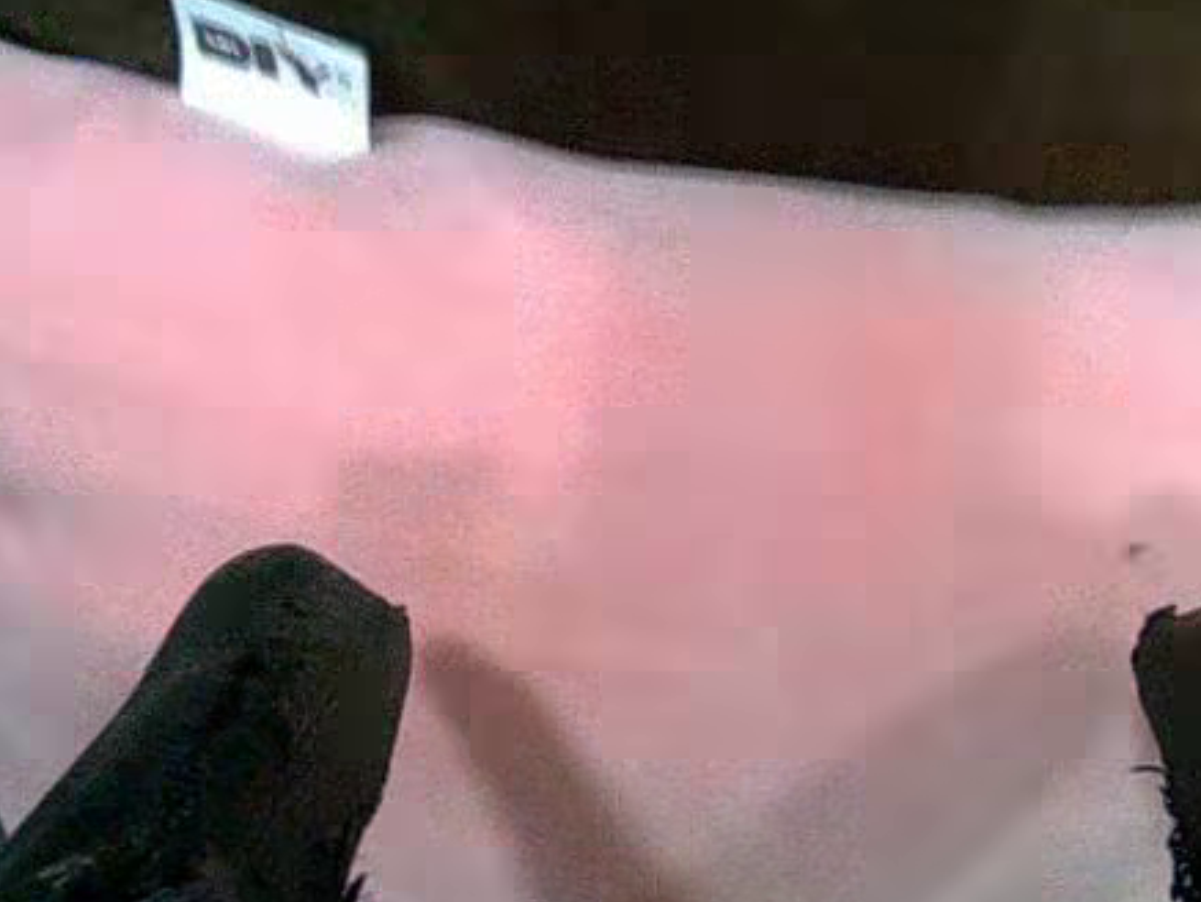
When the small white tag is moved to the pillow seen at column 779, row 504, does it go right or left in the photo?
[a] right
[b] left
a

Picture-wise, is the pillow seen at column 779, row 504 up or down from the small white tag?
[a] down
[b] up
a

